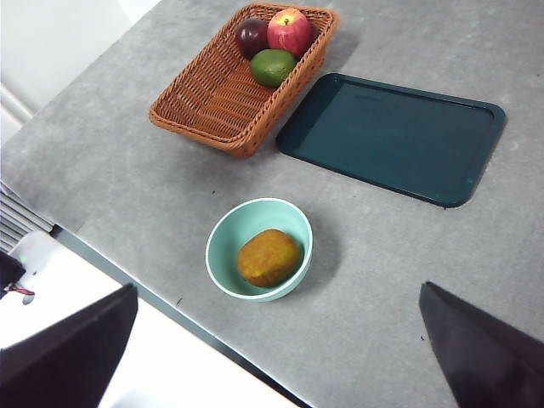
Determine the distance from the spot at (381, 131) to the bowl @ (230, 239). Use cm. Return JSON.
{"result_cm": 24.8}
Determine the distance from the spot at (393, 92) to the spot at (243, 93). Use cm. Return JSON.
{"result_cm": 23.5}
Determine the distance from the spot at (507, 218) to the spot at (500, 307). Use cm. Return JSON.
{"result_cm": 9.9}
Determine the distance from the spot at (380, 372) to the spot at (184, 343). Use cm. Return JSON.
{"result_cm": 21.4}
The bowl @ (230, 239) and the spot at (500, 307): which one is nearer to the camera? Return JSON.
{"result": "spot at (500, 307)"}
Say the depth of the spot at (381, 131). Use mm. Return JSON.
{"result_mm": 516}
